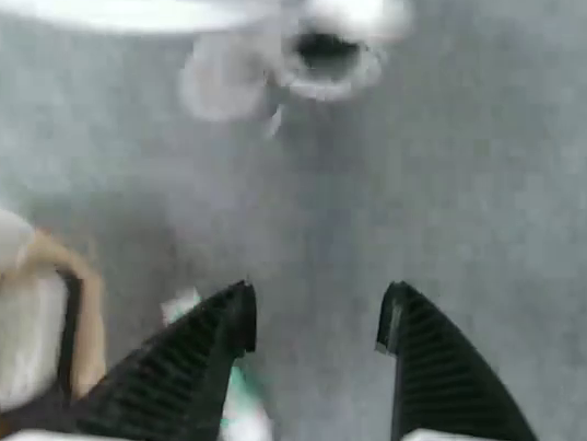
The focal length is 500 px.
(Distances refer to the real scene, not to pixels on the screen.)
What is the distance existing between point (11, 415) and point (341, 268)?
0.588 ft

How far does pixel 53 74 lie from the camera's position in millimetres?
247

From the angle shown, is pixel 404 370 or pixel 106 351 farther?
pixel 106 351

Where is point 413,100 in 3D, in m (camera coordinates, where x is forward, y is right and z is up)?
(0.230, 0.055, 0.056)

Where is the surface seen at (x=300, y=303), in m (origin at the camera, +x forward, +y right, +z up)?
(0.239, 0.003, -0.040)

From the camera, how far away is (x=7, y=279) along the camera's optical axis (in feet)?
0.78

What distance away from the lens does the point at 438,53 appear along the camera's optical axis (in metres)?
0.23

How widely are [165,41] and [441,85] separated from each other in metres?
0.13

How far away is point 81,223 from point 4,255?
4.1 cm

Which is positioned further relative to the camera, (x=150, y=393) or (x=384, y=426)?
(x=384, y=426)

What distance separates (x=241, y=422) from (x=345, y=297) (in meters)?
0.08

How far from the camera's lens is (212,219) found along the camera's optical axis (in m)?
0.24

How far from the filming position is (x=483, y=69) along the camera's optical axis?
226 millimetres

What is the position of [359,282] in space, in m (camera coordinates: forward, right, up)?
(0.235, 0.031, -0.030)

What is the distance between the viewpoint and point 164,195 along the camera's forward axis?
9.58 inches

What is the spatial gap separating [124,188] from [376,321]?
138mm

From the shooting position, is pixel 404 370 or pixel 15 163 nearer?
pixel 404 370

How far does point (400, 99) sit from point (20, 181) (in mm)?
192

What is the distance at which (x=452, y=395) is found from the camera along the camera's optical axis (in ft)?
0.29

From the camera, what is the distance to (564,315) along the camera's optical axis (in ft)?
0.74

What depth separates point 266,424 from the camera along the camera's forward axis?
0.793ft
